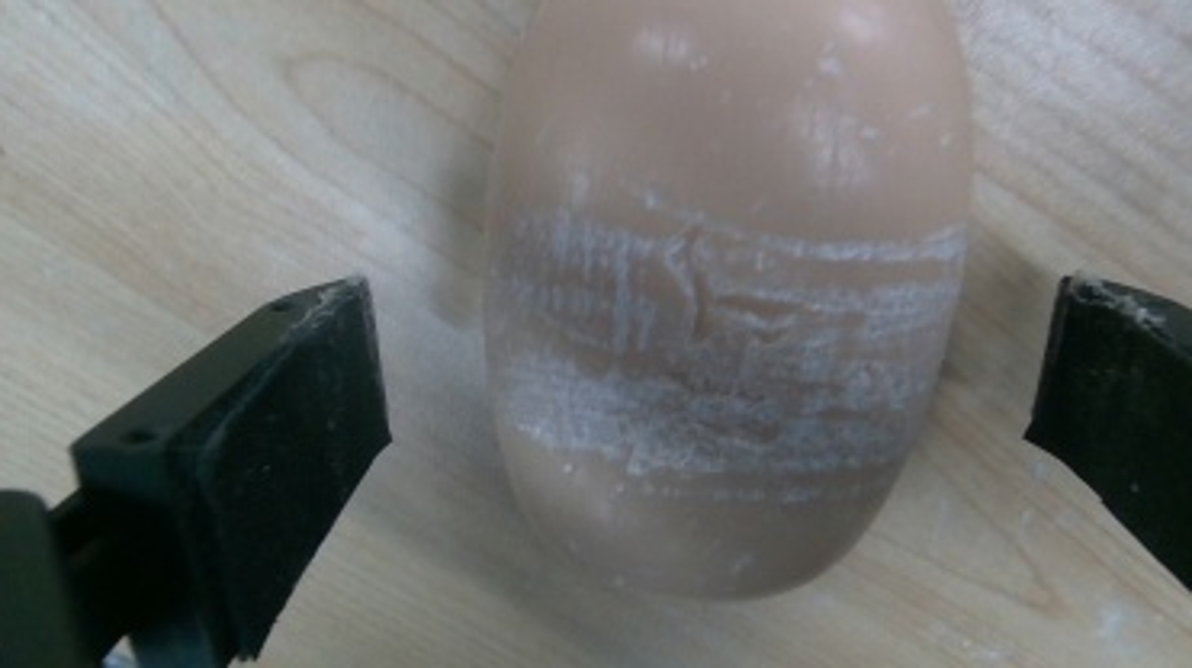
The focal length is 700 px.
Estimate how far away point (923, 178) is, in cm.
6.8
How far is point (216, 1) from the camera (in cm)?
9.2
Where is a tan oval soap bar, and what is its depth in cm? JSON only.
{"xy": [730, 187], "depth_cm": 6.5}
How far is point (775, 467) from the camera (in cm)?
7.5
